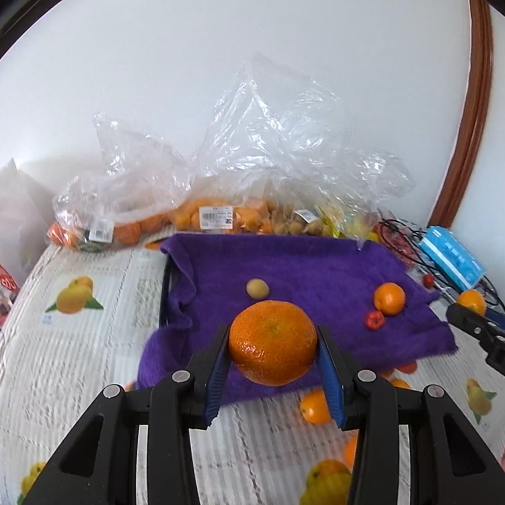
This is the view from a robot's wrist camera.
Is the width of the smooth orange at 273,340 larger than 8.9 centimetres? No
Would a robot that picked up the smooth orange at 273,340 and carried it to the blue tissue pack need to move it farther from the camera or closer to the camera? Farther
Which side is the purple towel at 331,279 on compared to the blue tissue pack in the image, right or left? Left
quick one: does the blue tissue pack move right or left to get to the smooth orange at 273,340? Left
Against the smooth orange at 273,340, is the purple towel at 331,279 farther from or nearer to the camera? Reply farther or closer. Farther
To bring the blue tissue pack over to the smooth orange at 273,340, does the robot need to move it down or up in the image? Down
